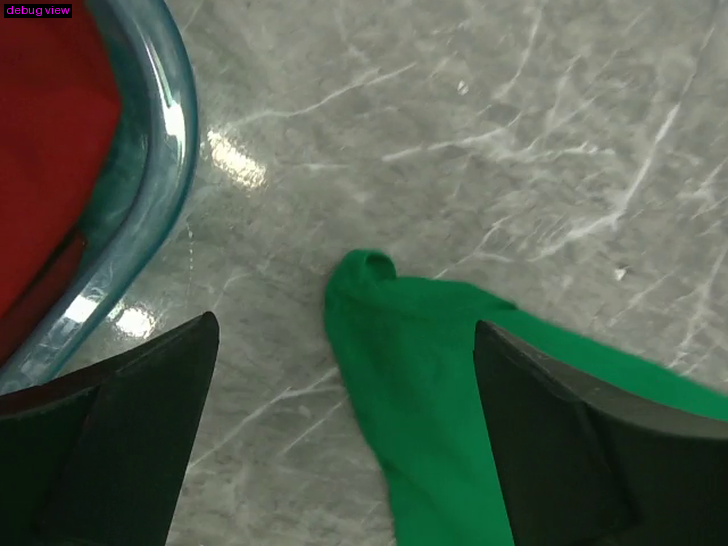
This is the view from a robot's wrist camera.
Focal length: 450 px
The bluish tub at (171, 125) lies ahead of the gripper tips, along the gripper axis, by 5.4 cm.
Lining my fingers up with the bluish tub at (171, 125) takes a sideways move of 6.0 cm to the left.
